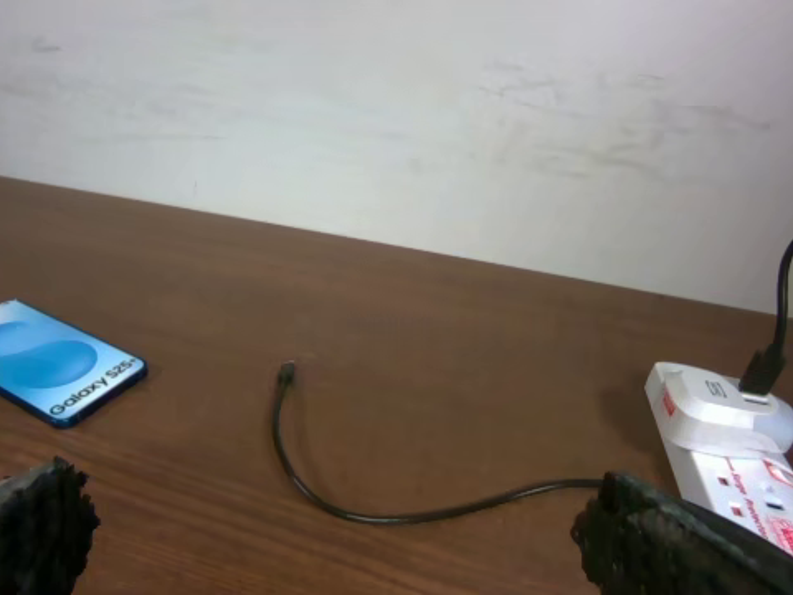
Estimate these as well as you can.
Which way is the phone from the gripper, left or right?
A. right
B. left

B. left

How much approach distance remains between the fingertips and the phone?
A. 37.3 centimeters
B. 26.3 centimeters

B. 26.3 centimeters

